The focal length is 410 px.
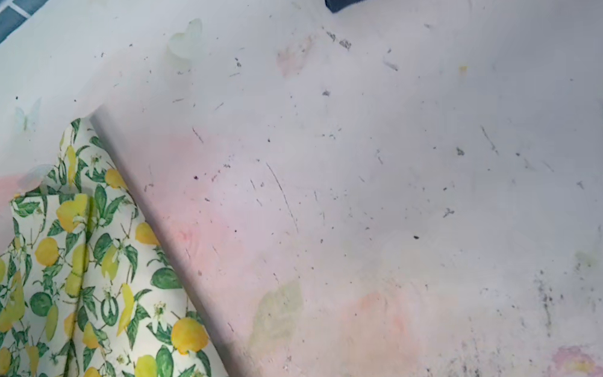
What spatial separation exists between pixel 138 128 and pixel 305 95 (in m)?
0.15

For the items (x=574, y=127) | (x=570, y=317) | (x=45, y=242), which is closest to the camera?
(x=570, y=317)

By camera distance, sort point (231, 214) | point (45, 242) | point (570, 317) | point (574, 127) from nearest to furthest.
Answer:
1. point (570, 317)
2. point (574, 127)
3. point (231, 214)
4. point (45, 242)

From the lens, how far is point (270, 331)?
0.25 meters

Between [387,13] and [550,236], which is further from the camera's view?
[387,13]

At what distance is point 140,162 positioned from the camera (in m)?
0.33

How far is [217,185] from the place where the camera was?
11.45 inches

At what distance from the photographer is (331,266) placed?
24.4 cm

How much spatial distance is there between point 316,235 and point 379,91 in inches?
3.64

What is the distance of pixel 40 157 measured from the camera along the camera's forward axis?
14.87 inches

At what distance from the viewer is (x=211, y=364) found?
0.780 ft

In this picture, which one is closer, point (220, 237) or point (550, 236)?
point (550, 236)

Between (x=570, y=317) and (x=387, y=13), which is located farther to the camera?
(x=387, y=13)

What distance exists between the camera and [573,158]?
0.22m

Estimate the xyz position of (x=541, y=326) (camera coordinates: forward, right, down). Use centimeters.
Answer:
(19.9, 11.5, 6.3)

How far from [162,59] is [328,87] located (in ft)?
0.51

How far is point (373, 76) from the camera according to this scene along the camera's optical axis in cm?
26.9

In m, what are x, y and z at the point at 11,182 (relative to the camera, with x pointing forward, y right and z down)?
(0.386, -0.291, -0.005)

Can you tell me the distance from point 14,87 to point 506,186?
1.543 feet

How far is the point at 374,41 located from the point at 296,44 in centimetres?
5.6

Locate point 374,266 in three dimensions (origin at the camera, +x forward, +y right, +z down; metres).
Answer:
(0.235, 0.042, 0.043)

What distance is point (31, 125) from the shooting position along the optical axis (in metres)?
0.40

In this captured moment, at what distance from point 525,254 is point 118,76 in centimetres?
33.8
